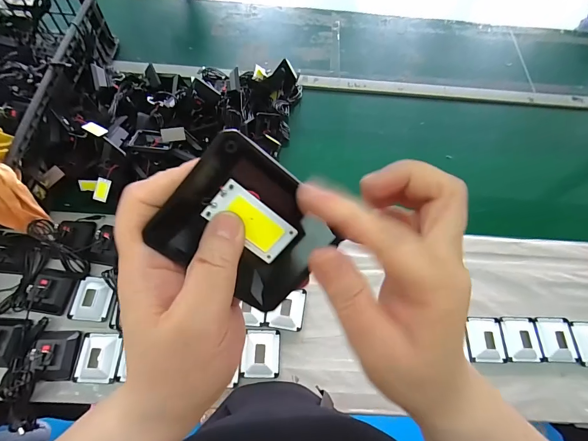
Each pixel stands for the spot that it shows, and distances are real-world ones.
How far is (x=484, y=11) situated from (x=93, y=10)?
5.784 ft

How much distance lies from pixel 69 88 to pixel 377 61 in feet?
2.605

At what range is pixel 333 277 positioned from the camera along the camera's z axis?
146 millimetres

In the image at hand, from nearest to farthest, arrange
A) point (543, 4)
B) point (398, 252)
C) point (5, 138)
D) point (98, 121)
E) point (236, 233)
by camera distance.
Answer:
point (398, 252) → point (236, 233) → point (5, 138) → point (98, 121) → point (543, 4)

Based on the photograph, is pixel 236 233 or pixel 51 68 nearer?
pixel 236 233

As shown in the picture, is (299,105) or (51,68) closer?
(51,68)

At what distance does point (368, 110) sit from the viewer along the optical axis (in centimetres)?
90.5

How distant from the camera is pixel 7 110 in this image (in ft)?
2.172

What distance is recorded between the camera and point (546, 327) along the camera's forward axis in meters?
0.635

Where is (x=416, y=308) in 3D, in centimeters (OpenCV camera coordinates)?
(5.4, 3.9, 14.5)

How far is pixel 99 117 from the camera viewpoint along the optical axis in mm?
711

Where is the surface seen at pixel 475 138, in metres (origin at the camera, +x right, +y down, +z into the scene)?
(0.492, -0.221, 0.893)

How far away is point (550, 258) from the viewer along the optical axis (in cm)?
69.6

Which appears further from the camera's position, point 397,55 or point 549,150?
point 549,150

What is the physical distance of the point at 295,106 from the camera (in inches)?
35.08

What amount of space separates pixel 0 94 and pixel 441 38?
1.156 m

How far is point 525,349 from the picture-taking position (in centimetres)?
61.8

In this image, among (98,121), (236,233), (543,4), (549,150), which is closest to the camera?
(236,233)

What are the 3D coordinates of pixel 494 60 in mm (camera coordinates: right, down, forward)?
(610, -489, 1007)

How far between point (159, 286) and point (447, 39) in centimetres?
118.5

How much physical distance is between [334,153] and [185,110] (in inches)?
15.81

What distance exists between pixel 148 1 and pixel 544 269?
1322 millimetres

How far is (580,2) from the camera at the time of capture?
1.341m
